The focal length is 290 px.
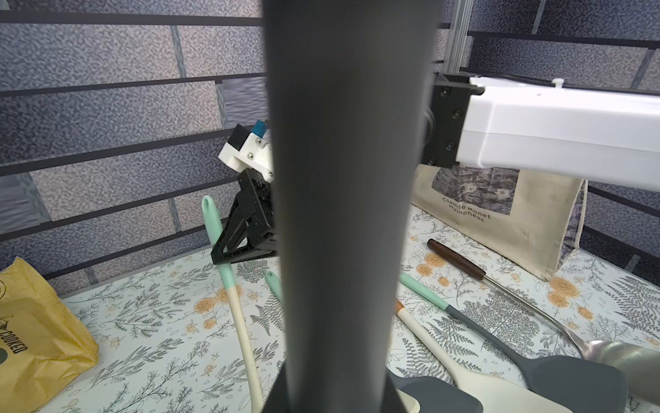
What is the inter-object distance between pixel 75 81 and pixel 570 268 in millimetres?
883

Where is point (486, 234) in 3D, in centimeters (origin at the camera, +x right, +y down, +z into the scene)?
(32.1, 5.2, 60.5)

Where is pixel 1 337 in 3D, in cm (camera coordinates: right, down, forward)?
(-38.1, 14.1, 34.4)

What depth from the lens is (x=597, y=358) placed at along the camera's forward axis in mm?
412

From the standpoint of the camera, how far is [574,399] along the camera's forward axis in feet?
1.18

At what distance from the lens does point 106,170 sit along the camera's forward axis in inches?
18.38

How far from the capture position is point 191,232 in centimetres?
59.6

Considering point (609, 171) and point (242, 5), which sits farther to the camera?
point (242, 5)

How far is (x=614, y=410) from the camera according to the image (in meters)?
0.34

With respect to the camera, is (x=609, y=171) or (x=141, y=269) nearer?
(x=609, y=171)

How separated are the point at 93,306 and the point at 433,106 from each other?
55.8 centimetres

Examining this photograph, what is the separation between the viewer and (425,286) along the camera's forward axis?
0.52 m

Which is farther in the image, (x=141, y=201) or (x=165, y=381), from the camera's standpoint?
(x=141, y=201)

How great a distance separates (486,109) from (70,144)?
0.54 metres

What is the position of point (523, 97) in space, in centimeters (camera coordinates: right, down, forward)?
(12.7, -6.7, 19.1)

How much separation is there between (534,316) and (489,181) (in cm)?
22.4

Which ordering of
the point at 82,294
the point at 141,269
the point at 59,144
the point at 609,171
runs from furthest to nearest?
the point at 141,269 → the point at 82,294 → the point at 59,144 → the point at 609,171

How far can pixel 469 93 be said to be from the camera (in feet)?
0.62

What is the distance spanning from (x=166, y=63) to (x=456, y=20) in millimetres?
698

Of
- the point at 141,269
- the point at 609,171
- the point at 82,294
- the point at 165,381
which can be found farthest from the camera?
the point at 141,269

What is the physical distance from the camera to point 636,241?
1.960ft

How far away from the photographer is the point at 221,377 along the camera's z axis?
0.38 metres

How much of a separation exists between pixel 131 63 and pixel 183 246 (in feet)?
1.06
